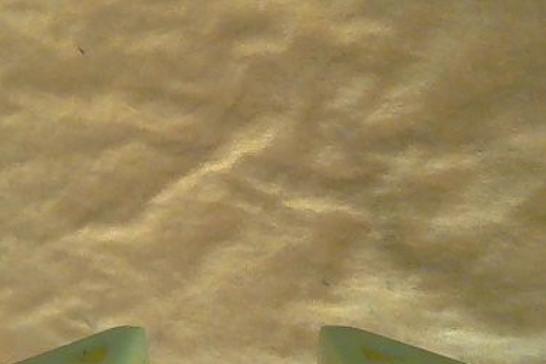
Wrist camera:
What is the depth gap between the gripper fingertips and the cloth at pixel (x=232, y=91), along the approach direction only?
Approximately 116 mm.
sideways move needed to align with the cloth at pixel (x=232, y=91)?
1 mm right.
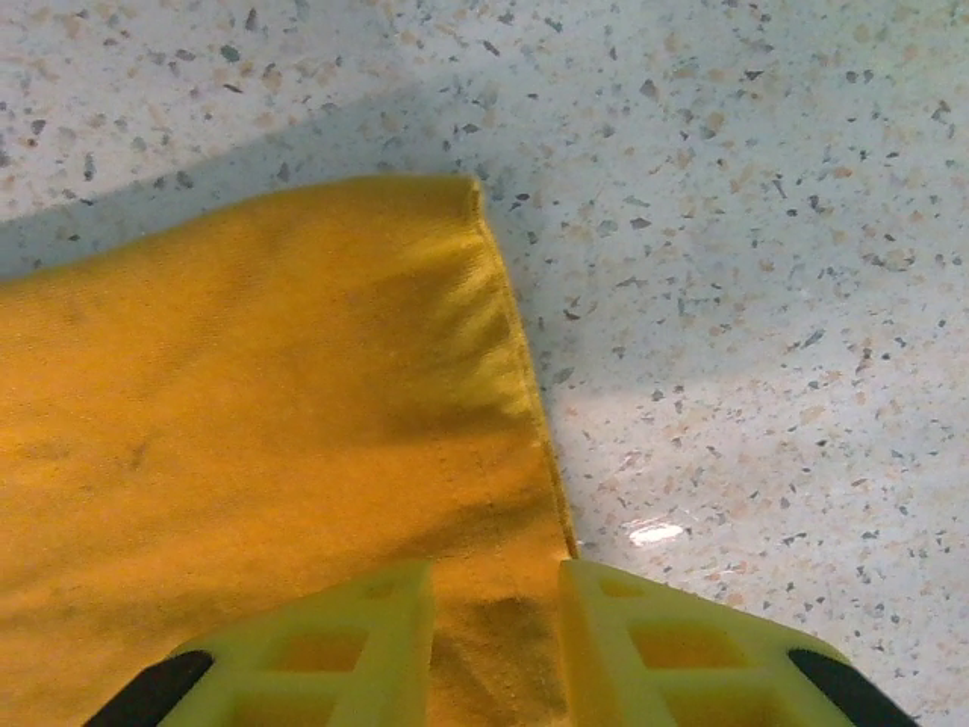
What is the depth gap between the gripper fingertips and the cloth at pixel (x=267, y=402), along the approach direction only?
Approximately 35 mm.
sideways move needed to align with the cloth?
46 mm left.
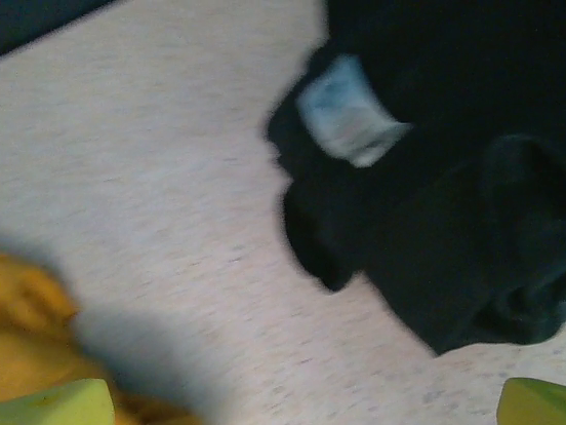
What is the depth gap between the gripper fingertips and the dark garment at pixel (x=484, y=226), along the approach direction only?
Approximately 80 mm.
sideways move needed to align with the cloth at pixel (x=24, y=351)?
201 mm left.
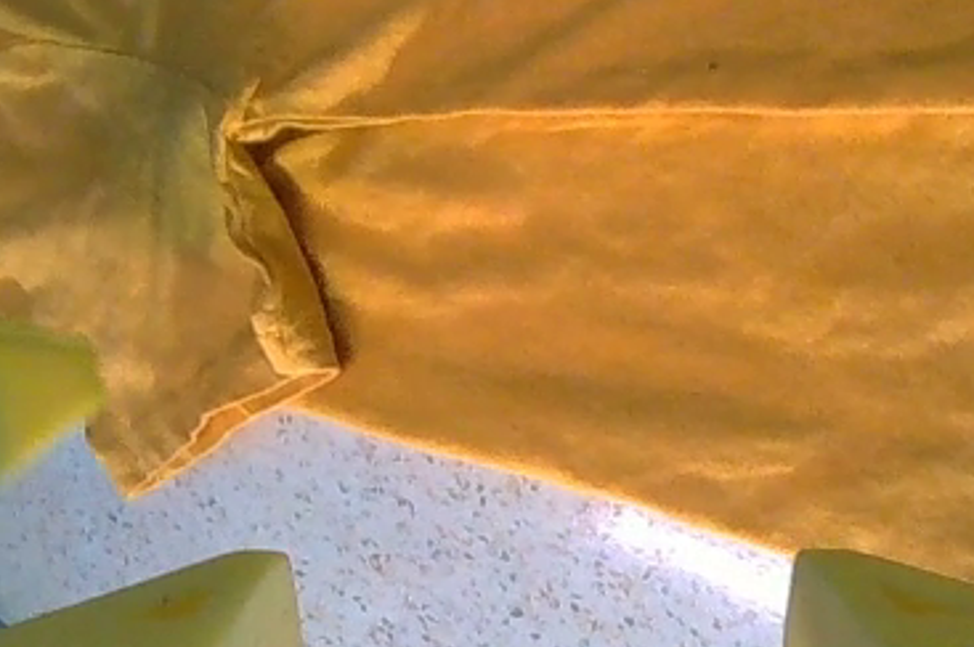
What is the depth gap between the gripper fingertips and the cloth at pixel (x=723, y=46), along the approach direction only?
Approximately 153 mm.
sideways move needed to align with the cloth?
42 mm right.
